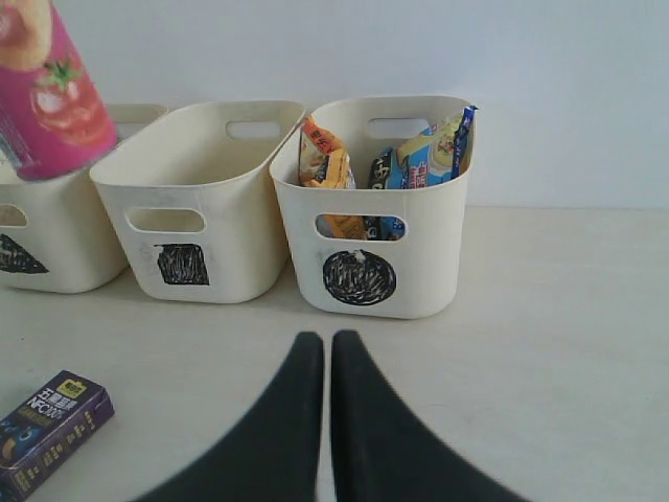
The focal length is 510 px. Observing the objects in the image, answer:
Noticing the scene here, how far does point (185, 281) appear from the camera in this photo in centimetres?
51.8

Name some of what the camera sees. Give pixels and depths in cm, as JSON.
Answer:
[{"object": "juice box", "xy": [47, 429], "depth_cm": 37.9}]

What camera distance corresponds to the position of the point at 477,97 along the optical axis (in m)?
0.59

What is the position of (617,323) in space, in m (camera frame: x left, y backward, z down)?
(-0.249, -0.455, 0.083)

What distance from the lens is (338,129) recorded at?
24.28 inches

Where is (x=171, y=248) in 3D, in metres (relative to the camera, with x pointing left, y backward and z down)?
(0.154, -0.494, 0.018)

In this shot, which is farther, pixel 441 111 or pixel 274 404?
pixel 441 111

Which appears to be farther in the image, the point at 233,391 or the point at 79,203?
the point at 79,203

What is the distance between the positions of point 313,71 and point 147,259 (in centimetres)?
29.2

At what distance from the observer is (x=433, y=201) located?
1.331ft

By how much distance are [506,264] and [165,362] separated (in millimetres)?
354

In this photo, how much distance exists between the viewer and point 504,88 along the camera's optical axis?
0.57 meters

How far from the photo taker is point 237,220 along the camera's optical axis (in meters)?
0.47

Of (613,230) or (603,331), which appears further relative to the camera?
(613,230)

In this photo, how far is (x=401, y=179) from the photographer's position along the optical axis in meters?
0.56

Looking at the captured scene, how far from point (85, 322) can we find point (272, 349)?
0.684ft

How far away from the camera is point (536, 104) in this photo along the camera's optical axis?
1.887 ft

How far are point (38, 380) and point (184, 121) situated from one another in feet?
1.10
